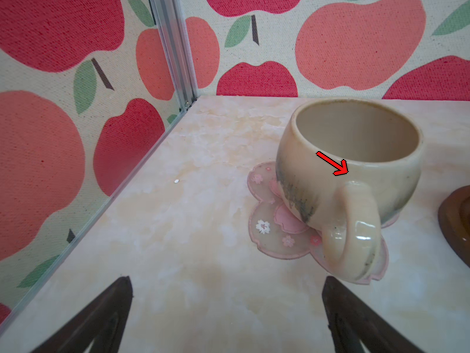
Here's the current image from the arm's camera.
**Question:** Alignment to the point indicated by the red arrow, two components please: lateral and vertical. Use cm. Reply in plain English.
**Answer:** 7.5 centimetres to the right and 3.4 centimetres up, then it's aligned.

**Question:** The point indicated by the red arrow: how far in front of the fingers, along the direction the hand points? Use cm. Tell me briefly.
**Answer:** 4.7 centimetres or so.

